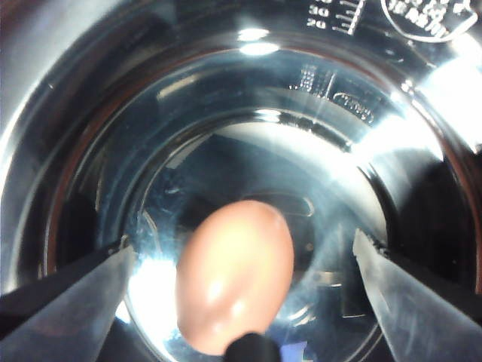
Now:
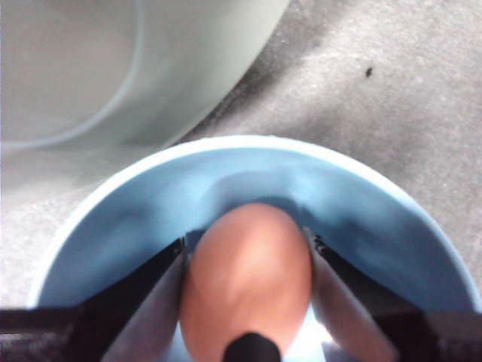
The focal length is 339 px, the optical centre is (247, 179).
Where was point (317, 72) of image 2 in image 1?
out of view
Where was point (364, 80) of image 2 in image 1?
out of view
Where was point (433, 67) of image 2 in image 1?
out of view
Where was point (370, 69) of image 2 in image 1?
out of view
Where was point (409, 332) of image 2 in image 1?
on the gripper
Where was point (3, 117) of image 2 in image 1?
out of view
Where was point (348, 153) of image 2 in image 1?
out of view
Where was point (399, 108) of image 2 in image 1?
out of view
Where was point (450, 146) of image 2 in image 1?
out of view
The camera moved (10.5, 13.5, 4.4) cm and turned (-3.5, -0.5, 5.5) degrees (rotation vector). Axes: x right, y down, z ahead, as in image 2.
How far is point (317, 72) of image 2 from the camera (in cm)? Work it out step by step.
In image 1: out of view, so can't triangulate
Estimated depth ≈ 14.0 cm
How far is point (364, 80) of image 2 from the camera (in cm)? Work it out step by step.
In image 1: out of view, so can't triangulate
Estimated depth ≈ 13.8 cm
